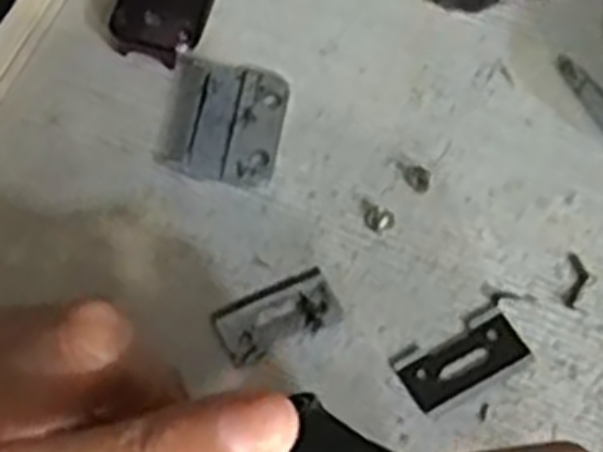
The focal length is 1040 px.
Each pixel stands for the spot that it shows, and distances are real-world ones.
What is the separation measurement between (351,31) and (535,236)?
0.10 meters

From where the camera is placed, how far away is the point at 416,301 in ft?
1.17

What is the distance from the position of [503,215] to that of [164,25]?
13.8 cm

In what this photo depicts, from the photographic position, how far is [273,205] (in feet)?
1.21

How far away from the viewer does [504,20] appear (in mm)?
408

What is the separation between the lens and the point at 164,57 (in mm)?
387

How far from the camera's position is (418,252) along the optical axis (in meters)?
0.36

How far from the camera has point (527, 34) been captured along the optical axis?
40.5 cm

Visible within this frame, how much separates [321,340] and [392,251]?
0.136 ft

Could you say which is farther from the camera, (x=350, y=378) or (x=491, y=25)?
(x=491, y=25)

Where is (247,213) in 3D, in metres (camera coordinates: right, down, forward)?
(-0.019, -0.004, 0.365)

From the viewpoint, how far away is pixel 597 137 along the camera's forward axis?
1.270ft

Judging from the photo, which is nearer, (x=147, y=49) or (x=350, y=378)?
(x=350, y=378)

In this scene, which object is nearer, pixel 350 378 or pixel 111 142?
pixel 350 378

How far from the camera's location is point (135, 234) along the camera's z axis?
36.2 centimetres

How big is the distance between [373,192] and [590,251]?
0.07m

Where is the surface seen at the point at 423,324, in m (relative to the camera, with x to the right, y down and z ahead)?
(0.039, 0.032, 0.353)

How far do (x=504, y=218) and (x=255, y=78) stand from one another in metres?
0.10

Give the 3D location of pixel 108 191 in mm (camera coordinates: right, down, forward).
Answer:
(-69, -13, 368)

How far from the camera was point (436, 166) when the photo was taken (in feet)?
1.24

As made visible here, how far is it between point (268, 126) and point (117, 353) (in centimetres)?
19.4
